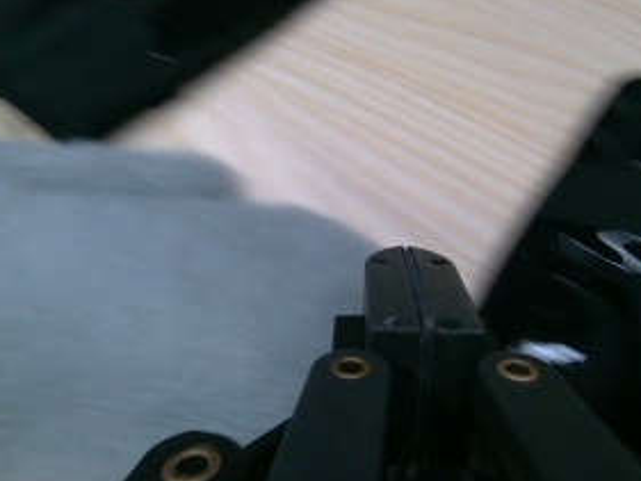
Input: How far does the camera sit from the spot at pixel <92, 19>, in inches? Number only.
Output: 7.5
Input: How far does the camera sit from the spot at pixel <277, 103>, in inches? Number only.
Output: 7.5
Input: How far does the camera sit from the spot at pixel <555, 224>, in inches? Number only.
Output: 5.9
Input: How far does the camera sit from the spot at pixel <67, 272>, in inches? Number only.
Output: 6.2
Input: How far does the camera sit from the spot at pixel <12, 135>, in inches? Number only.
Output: 7.3
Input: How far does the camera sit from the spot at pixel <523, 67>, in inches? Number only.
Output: 7.6
